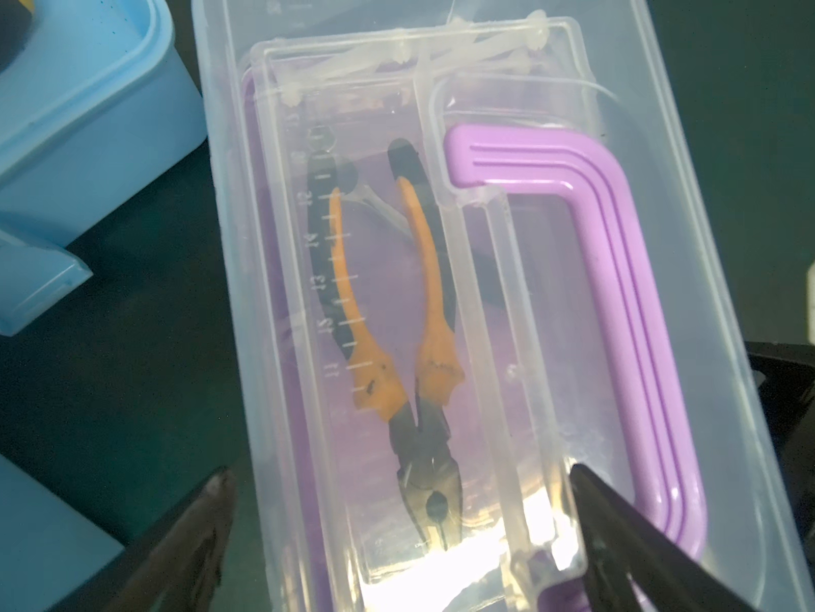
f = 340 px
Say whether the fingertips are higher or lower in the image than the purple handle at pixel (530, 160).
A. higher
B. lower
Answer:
B
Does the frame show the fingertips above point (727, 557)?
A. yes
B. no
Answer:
A
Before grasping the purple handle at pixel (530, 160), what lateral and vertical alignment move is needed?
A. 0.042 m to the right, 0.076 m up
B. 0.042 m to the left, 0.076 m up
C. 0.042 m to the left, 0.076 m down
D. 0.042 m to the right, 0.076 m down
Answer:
A
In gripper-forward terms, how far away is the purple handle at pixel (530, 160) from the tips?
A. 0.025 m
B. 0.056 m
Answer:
B
